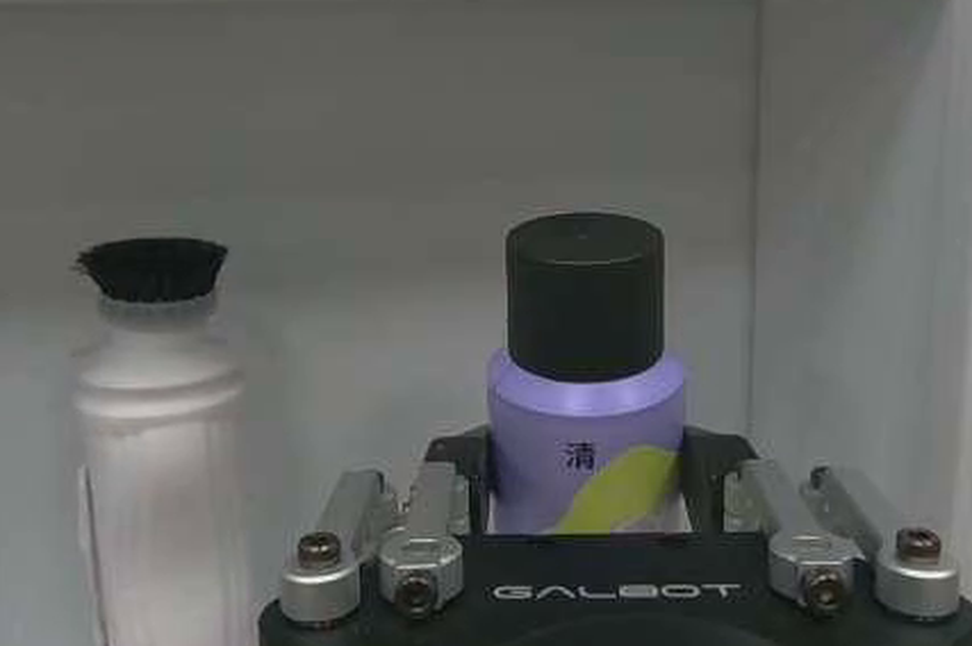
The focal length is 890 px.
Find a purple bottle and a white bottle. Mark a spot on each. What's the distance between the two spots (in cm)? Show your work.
Purple bottle: at (581, 401), depth ~ 18.8 cm
White bottle: at (165, 490), depth ~ 20.1 cm
Difference across the image ~ 9.7 cm
Depth difference = 20.1 - 18.8 = 1.3 cm
Straight-line distance = sqrt(difference across the image**2 + depth difference**2) = sqrt(9.7**2 + 1.3**2) = 9.8 cm
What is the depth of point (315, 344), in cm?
26.5
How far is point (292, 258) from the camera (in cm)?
25.9
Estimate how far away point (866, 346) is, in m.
0.23
